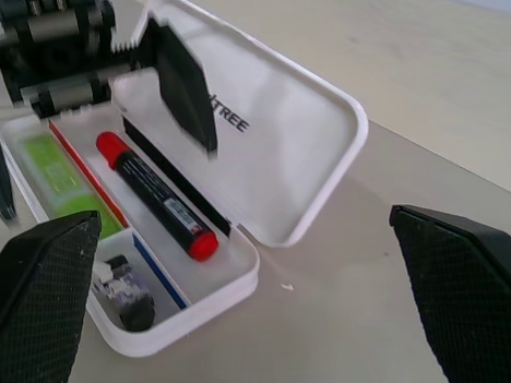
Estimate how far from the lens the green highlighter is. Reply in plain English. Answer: Looking through the camera, the green highlighter is about 26.3 cm away.
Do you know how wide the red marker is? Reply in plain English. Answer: Edge to edge, the red marker spans 1.7 cm.
